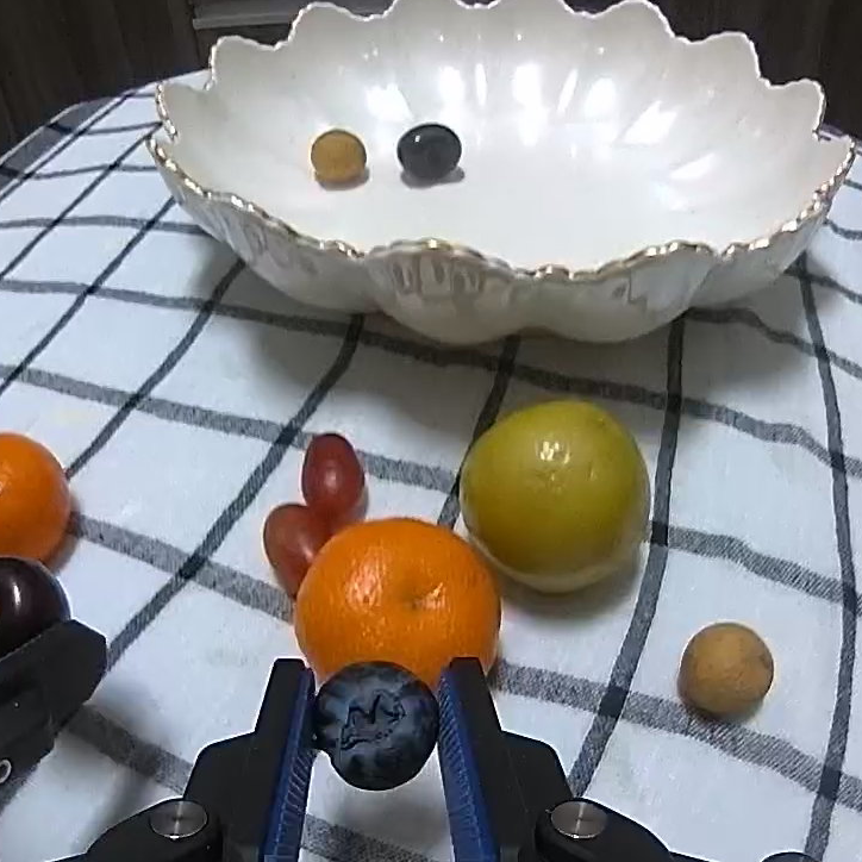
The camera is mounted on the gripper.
Set down on a tray, which would leave more free space on it, the small brown round fruit near x=724, y=663 or the green-yellow fruit near x=553, y=481?
the small brown round fruit
If a robot told to pick up whichever of the green-yellow fruit near x=553, y=481 or the small brown round fruit near x=724, y=663 is on the right grabbed the wrong one, which did it grab?
the green-yellow fruit
A snug case is made for the green-yellow fruit near x=553, y=481 and another for the small brown round fruit near x=724, y=663. Which case should the gripper reach for to store the green-yellow fruit near x=553, y=481, the smaller box or the bigger box?
the bigger box
Which side of the small brown round fruit near x=724, y=663, right or left in the camera view, faces away from the green-yellow fruit near x=553, y=481?
right
If each object's y is its pixel distance from the top edge of the image, which is farther from zero, the green-yellow fruit near x=553, y=481 or the small brown round fruit near x=724, y=663?
the small brown round fruit
Looking from the bottom of the picture upward, is the small brown round fruit near x=724, y=663 seen later than the green-yellow fruit near x=553, y=481?
no
